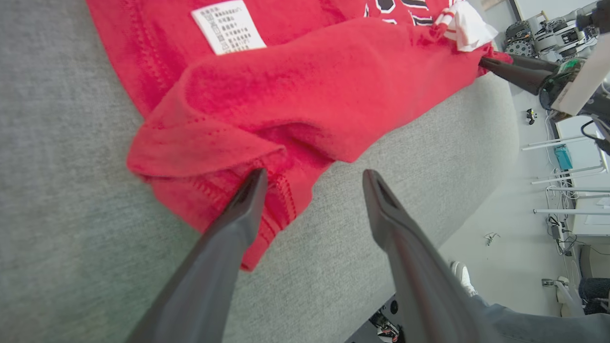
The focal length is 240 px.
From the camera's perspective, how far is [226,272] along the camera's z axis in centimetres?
7.0

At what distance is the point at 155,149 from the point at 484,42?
318 millimetres

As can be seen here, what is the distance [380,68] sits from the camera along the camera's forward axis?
0.140 meters

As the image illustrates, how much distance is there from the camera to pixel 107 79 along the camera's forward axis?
85mm

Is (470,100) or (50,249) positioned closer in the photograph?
(50,249)

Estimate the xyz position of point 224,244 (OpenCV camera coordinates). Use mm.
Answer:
(-24, 22, 72)

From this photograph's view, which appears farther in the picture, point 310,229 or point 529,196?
point 529,196

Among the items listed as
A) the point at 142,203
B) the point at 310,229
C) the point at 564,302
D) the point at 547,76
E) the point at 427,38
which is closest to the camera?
the point at 142,203

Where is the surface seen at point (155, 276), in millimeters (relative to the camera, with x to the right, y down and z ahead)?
(-58, 41, 92)

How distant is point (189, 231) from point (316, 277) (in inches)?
3.03

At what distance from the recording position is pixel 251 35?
0.114 m

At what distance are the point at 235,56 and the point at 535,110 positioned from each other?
3291 mm

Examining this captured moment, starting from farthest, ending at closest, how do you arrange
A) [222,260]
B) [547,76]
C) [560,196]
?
[560,196] > [547,76] > [222,260]

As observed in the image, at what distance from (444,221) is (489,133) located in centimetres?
19.1

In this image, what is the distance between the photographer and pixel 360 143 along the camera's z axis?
12.9cm

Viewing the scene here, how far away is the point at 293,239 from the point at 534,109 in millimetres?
3242

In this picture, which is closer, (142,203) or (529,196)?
(142,203)

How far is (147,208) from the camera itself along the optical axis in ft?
0.298

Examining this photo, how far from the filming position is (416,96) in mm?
186

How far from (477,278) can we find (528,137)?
170.3 cm

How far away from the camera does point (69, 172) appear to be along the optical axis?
78 millimetres

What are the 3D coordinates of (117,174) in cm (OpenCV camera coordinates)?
(-6.8, 0.1, 8.5)

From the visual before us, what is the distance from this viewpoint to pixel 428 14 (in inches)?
9.40
